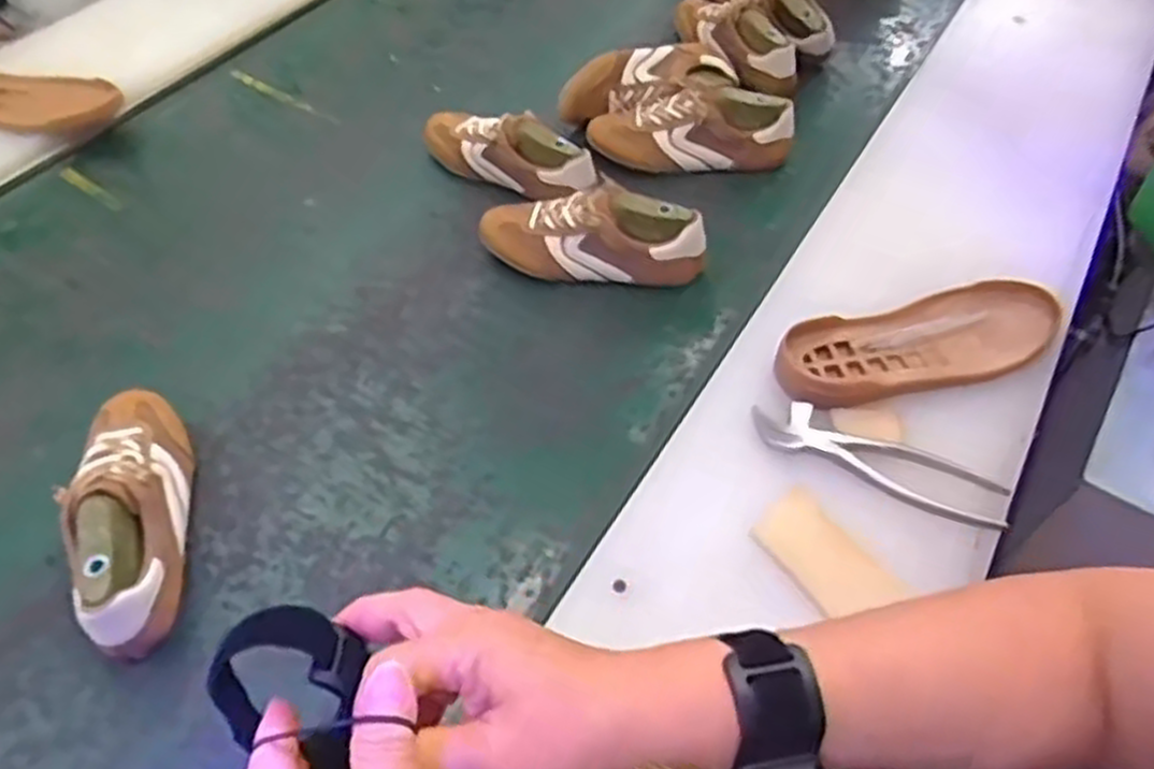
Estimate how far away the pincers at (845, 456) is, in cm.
65.3
